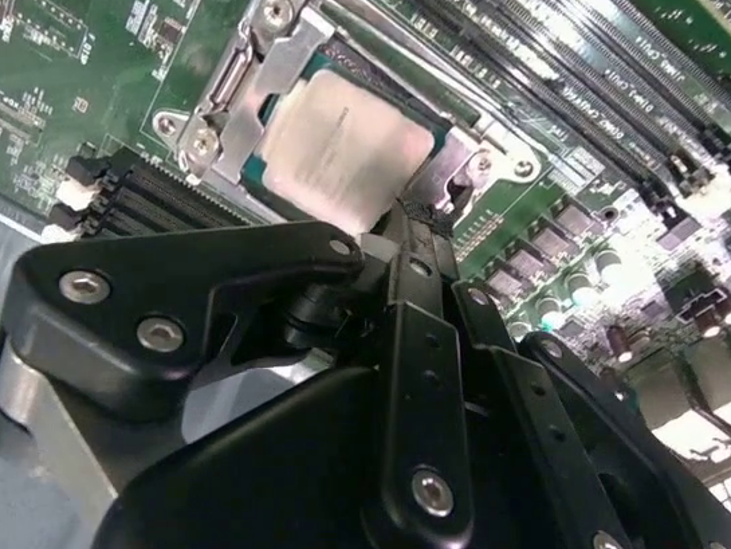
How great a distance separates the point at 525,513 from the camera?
0.073 meters

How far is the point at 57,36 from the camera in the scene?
0.495 ft

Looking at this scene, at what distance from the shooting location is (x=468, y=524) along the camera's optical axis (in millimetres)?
62

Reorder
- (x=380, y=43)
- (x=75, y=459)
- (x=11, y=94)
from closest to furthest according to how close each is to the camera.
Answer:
(x=75, y=459)
(x=380, y=43)
(x=11, y=94)

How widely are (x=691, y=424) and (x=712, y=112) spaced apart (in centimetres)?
10.1

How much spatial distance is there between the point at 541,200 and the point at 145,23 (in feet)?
0.412

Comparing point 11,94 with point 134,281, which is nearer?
point 134,281

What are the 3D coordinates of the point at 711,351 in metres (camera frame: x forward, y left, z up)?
(0.182, -0.121, -0.027)

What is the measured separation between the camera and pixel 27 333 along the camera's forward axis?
2.64 inches

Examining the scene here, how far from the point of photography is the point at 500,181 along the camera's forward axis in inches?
6.33

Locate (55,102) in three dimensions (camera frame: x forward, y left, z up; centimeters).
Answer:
(16.4, 9.6, 5.3)

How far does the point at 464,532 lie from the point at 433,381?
0.025m

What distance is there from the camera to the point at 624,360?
0.184m

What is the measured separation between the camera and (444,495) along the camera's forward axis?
6.4 cm

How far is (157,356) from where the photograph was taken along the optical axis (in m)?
0.067

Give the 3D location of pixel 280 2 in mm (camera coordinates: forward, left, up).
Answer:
(132, 21, 69)

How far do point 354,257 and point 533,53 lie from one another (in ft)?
0.248

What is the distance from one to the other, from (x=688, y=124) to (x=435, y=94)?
0.069m

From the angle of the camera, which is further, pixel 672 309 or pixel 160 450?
pixel 672 309

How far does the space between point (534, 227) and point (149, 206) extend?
12.6cm

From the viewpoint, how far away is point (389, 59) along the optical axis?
14.0cm

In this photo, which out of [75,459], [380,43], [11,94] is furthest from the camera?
[11,94]

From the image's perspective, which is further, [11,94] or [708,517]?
[11,94]
